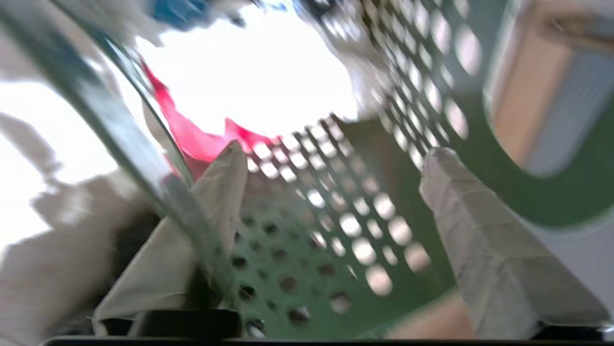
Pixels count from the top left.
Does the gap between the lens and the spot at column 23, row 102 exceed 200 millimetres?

Yes

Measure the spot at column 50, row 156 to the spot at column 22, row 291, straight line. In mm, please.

191

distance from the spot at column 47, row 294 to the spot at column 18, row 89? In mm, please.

276

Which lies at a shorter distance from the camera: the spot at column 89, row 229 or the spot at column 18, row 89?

spot at column 18, row 89

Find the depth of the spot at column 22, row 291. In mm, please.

409

